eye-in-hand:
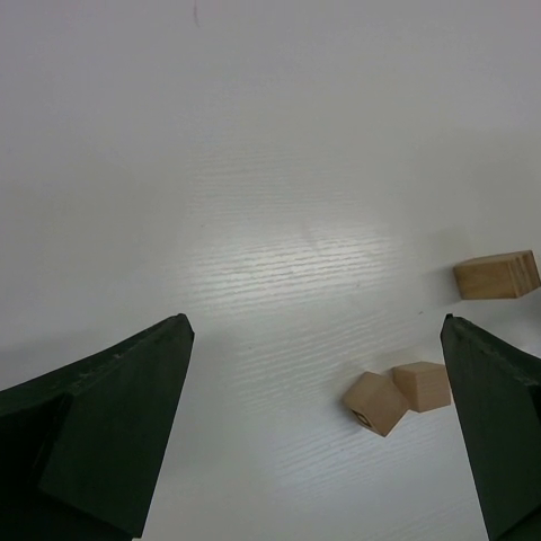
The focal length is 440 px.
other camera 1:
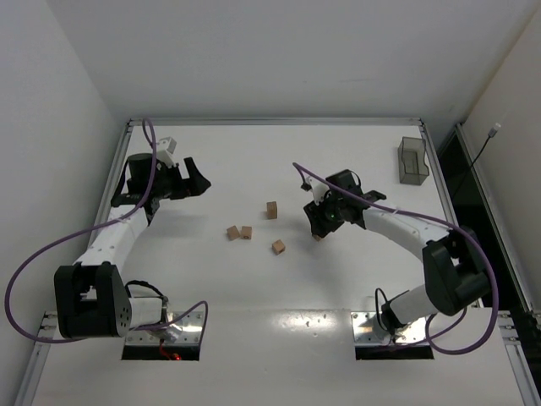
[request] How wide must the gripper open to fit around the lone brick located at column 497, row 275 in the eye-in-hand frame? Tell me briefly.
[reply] My estimate is 3.4 cm.
